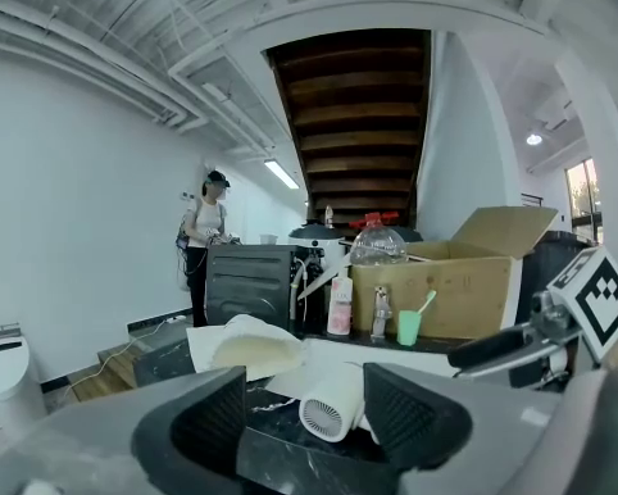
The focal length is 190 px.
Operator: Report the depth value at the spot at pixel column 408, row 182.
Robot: 7ft
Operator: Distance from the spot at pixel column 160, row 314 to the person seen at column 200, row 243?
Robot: 3ft
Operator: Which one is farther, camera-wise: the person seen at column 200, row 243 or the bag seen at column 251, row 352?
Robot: the person
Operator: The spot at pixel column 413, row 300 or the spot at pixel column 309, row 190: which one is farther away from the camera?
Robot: the spot at pixel column 309, row 190
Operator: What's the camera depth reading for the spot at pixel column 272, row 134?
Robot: 8ft
